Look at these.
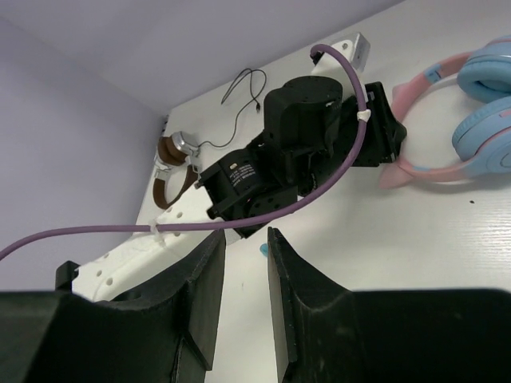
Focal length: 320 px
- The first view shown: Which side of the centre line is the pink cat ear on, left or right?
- right
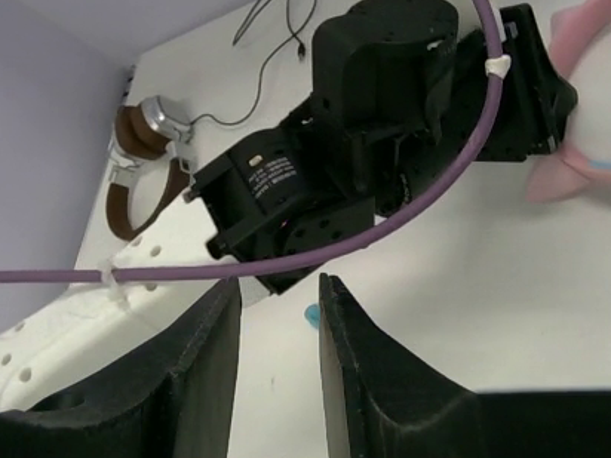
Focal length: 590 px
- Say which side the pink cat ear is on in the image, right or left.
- right
